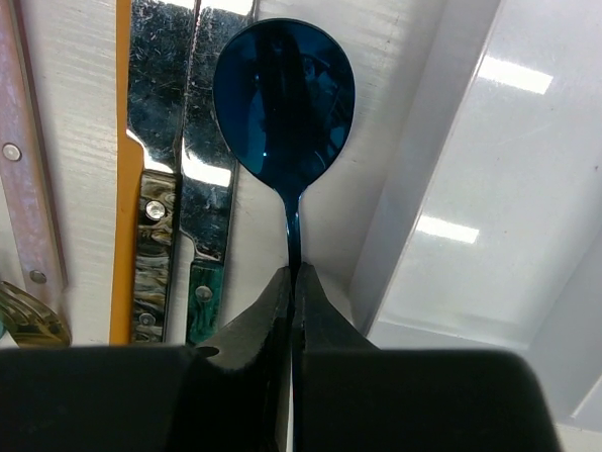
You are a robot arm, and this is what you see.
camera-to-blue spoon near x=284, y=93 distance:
11.2 centimeters
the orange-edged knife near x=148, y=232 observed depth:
13.8 centimeters
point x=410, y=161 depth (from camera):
12.9 centimeters
